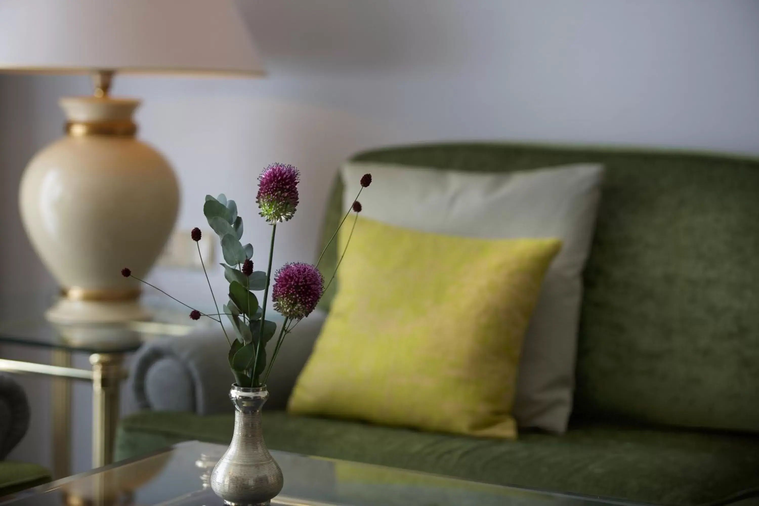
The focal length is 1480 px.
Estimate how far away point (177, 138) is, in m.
3.020
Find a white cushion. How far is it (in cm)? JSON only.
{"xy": [505, 219], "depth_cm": 232.1}
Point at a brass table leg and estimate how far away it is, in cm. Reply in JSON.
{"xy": [61, 416], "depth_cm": 291.0}
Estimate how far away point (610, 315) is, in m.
2.332
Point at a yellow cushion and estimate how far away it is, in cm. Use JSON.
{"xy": [425, 331], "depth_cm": 216.9}
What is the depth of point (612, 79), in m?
2.574
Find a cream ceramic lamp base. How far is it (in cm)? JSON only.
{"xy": [98, 209], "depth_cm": 249.5}
